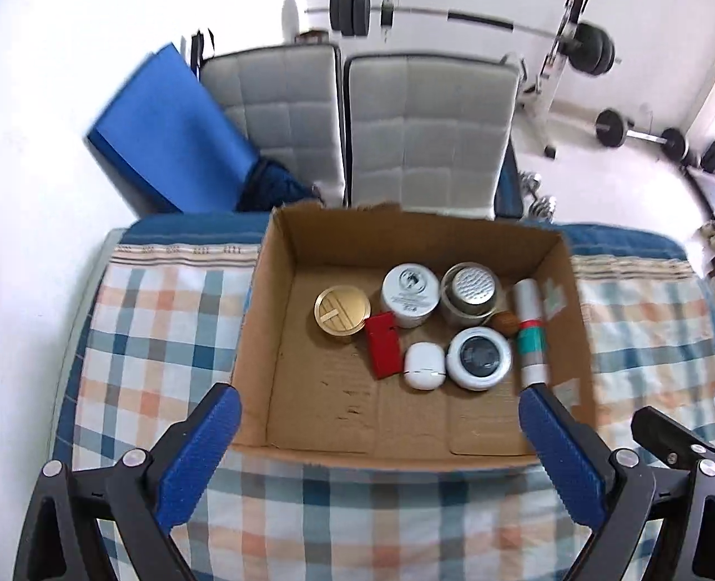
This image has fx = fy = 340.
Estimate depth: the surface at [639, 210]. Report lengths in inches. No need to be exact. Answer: 59
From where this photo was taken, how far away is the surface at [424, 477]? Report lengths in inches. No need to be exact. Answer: 13
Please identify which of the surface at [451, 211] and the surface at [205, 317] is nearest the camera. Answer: surface at [205, 317]
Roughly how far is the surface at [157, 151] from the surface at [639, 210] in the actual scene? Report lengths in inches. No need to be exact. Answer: 91
